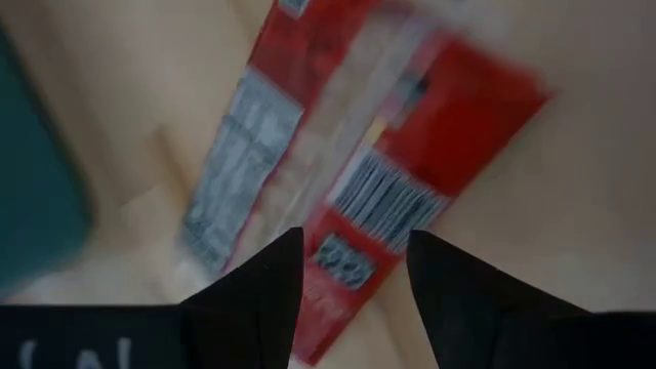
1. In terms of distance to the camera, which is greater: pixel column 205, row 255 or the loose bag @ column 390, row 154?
pixel column 205, row 255
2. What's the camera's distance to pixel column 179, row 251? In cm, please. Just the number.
19.4
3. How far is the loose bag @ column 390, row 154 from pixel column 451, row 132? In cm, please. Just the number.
2.2
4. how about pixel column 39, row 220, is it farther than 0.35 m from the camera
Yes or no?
no
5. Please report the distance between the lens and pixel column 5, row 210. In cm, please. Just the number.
17.9
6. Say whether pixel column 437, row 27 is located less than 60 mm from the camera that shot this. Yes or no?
no
